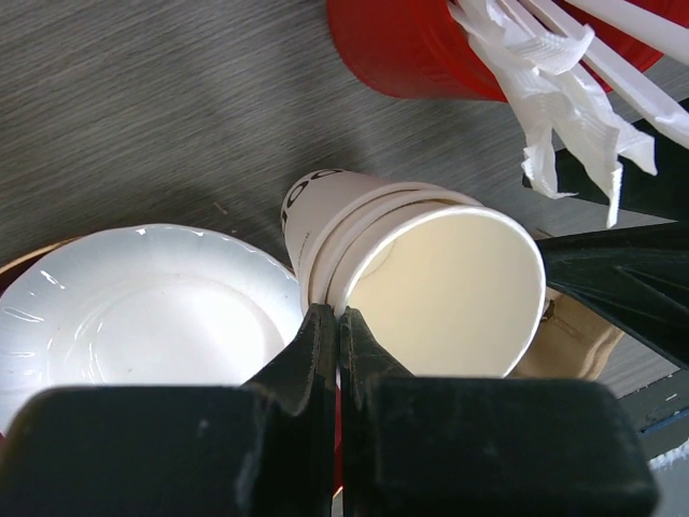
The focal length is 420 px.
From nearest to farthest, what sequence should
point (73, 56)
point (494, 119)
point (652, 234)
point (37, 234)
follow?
point (652, 234), point (73, 56), point (37, 234), point (494, 119)

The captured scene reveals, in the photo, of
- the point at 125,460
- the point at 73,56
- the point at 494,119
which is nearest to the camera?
the point at 125,460

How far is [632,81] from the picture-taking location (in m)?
0.101

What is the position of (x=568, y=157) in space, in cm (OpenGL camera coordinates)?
(9.8, 4.5, -18.4)

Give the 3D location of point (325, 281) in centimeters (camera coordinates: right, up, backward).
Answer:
(-0.7, -0.7, -14.4)

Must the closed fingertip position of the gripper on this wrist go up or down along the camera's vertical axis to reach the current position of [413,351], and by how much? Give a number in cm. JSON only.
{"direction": "down", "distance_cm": 2.3}

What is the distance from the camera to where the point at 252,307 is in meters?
0.280

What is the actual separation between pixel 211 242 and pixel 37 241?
0.390ft

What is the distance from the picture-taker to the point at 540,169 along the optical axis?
0.091 meters

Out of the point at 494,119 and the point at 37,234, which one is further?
the point at 494,119

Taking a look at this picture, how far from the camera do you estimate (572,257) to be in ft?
0.504

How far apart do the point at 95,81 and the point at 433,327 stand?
23.1 centimetres

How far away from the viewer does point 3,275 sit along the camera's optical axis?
240 millimetres

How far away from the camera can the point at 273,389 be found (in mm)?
76

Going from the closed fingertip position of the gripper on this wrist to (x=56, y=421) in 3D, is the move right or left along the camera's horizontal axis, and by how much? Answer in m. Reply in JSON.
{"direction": "left", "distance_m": 0.019}

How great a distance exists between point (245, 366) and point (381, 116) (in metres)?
0.198

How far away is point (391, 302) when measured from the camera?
219mm

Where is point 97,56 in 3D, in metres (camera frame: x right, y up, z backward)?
(-0.139, 0.114, -0.234)

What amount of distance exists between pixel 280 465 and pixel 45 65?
0.909 ft

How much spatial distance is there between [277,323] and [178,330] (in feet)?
0.229

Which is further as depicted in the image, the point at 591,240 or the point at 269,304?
the point at 269,304

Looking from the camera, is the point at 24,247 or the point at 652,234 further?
the point at 24,247

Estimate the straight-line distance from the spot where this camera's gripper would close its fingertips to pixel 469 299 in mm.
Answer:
72

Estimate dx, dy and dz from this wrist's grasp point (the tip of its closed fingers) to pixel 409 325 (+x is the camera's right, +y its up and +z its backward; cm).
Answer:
(3.4, -1.3, -5.6)

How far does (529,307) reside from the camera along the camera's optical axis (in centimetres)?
16.4

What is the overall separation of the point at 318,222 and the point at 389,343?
67mm

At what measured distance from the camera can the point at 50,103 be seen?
0.779ft
